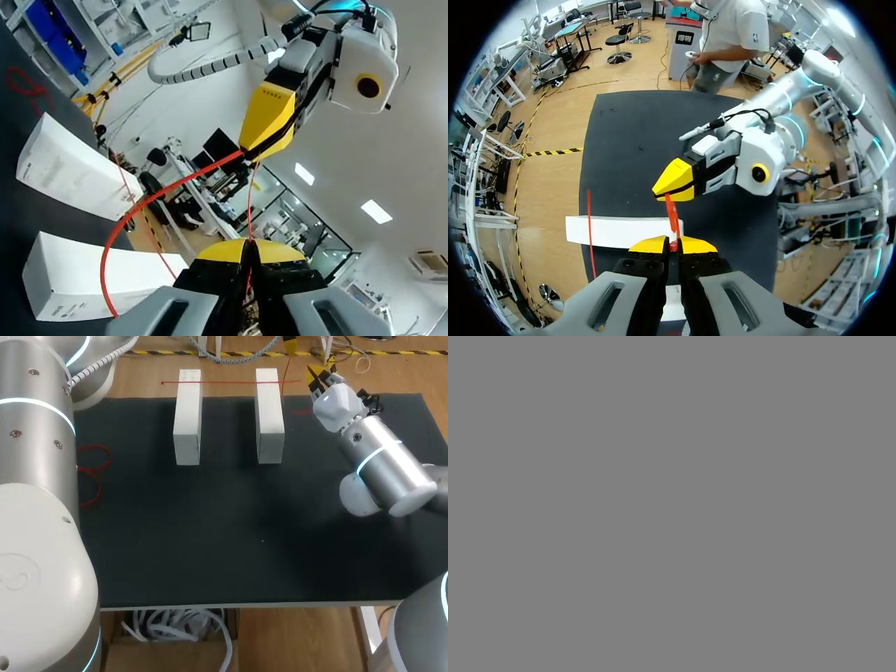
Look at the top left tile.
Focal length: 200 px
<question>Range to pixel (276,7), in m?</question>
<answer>0.242m</answer>
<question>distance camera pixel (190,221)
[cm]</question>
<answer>304.7cm</answer>
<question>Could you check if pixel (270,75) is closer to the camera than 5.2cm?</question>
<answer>No</answer>
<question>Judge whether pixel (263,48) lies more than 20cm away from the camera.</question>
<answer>No</answer>
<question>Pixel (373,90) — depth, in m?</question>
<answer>0.133m</answer>
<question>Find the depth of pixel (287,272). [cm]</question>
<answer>7.0cm</answer>
